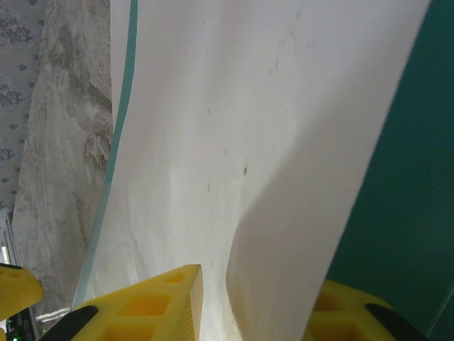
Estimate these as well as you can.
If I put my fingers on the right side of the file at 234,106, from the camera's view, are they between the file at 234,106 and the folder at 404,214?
yes
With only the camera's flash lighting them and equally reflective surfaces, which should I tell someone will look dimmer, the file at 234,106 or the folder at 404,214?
the file
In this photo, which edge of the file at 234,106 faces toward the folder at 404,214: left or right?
right
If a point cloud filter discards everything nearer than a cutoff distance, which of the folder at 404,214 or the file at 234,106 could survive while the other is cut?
the file
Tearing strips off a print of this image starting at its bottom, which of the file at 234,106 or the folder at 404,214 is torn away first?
the folder
